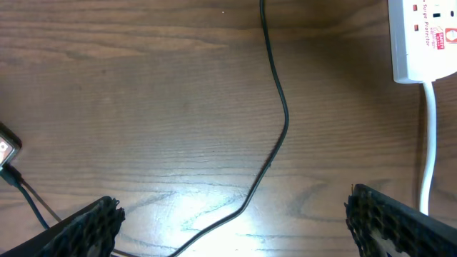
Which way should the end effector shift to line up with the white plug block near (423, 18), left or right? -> right
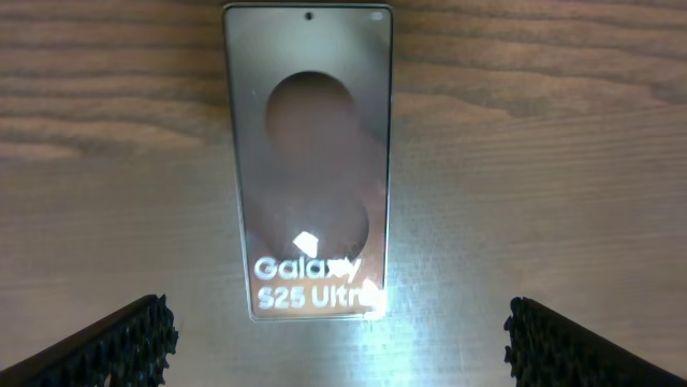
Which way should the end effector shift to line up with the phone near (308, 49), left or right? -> left
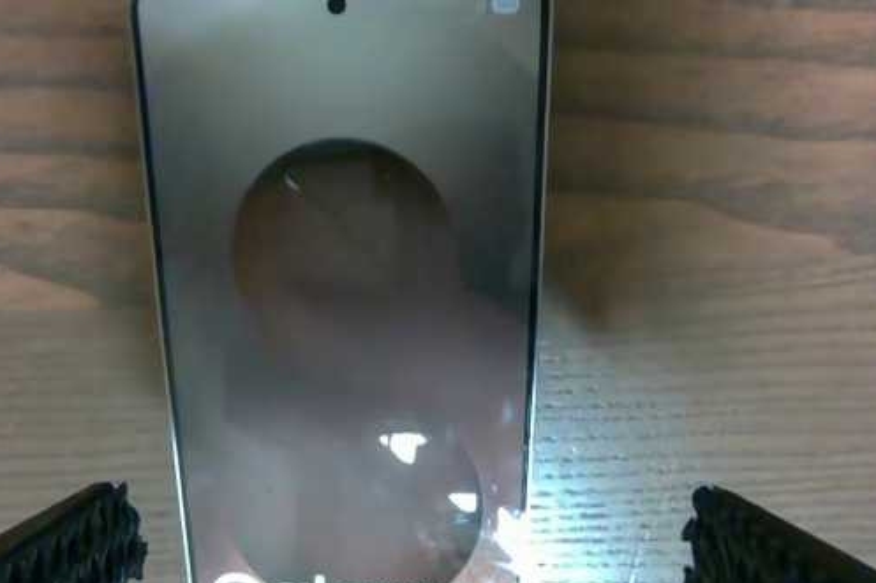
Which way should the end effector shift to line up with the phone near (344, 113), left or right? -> left
